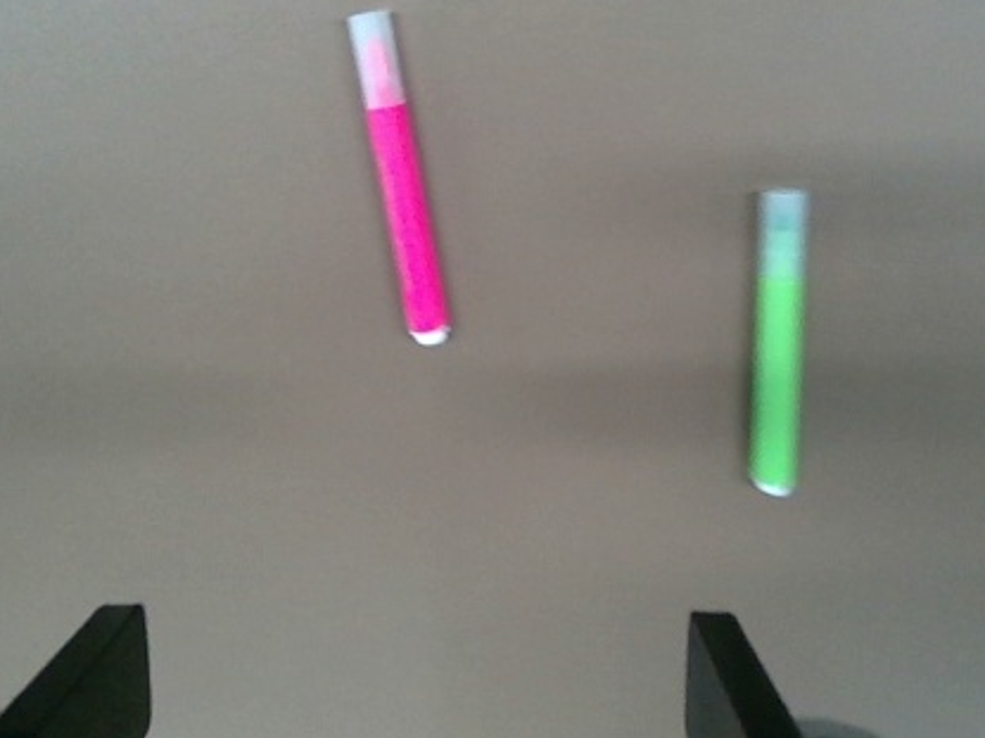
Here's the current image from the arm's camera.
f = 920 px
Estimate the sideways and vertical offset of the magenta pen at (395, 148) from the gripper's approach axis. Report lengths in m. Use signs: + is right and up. (-0.023, 0.096)
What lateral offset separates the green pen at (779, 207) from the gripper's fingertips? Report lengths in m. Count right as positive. 0.130
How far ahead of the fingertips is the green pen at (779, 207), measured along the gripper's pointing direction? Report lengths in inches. 8.3
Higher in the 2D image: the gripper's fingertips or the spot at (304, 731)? the gripper's fingertips
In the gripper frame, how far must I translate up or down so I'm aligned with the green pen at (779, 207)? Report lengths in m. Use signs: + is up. 0.073
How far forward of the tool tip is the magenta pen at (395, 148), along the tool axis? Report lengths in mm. 209
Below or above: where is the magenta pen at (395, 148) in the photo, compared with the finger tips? above
